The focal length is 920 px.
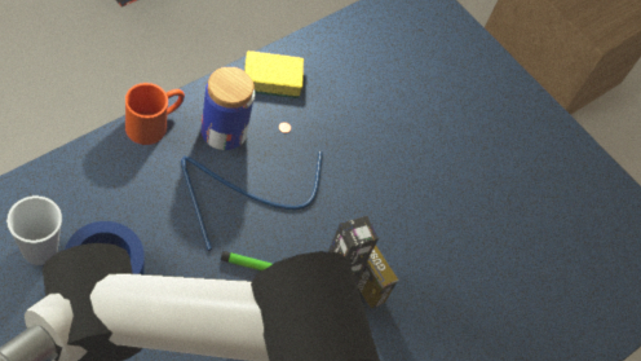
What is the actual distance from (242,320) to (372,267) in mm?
425

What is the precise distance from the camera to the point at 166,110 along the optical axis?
1.42 metres

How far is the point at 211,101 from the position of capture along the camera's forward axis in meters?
1.39

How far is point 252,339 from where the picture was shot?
92.7 centimetres

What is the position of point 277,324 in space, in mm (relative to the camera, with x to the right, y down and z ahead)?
(-42, 140, 896)

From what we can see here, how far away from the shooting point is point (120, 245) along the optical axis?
4.391ft

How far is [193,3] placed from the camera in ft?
9.26

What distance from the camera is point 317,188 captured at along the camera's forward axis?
146.9 centimetres

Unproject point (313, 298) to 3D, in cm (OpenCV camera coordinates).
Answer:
(-0.7, 11.4, 89.2)

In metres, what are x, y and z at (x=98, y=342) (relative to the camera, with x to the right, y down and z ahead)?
(-0.256, 0.186, 1.051)

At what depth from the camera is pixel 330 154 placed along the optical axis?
1.51 m

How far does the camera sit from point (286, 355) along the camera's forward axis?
88.0cm

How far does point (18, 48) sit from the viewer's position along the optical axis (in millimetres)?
2621
